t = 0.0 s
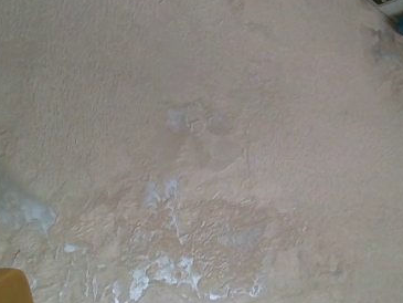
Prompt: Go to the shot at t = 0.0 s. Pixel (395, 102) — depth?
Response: 23.9 cm

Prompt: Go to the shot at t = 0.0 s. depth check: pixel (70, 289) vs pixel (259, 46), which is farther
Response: pixel (259, 46)

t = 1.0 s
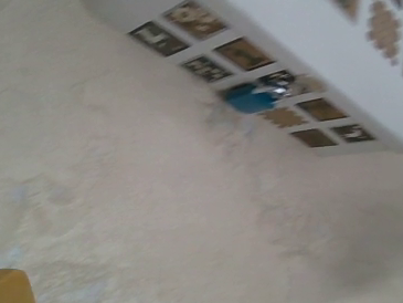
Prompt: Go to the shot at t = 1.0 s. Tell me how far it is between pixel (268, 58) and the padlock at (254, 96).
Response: 4.1 cm

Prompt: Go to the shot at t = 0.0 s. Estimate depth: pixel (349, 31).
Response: 22.3 cm

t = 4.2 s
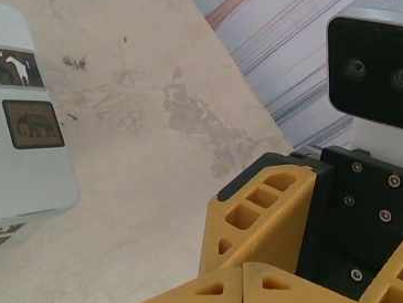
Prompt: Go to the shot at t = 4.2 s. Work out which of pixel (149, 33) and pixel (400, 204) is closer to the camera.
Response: pixel (400, 204)

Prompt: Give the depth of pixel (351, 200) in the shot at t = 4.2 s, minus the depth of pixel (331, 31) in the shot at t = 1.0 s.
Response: -6.9 cm

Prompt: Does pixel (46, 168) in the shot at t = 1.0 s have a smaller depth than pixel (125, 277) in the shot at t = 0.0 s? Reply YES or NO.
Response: NO

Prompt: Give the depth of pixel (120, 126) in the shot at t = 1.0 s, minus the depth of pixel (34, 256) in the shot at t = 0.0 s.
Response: 9.1 cm

